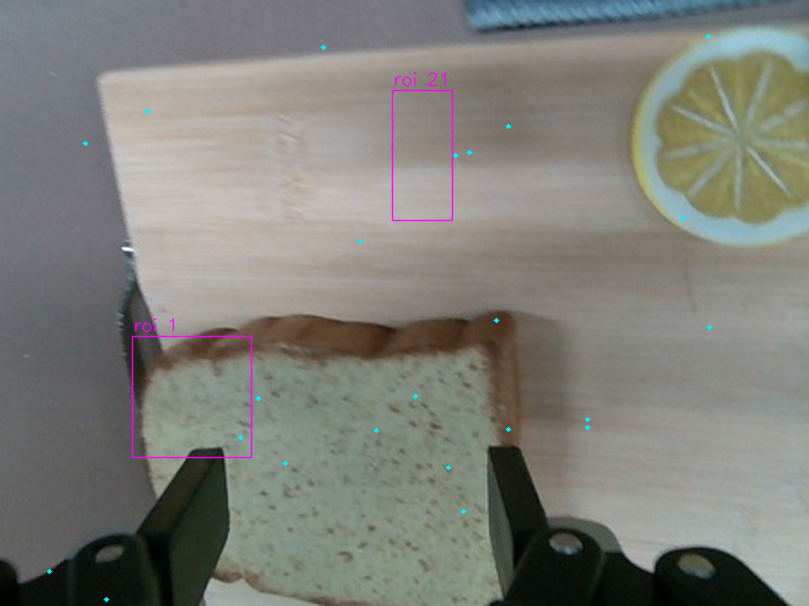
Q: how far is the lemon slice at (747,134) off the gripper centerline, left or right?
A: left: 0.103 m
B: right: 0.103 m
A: B
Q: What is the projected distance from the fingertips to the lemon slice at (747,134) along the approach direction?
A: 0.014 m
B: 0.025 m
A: B
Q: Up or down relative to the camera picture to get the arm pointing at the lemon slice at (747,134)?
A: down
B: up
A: B
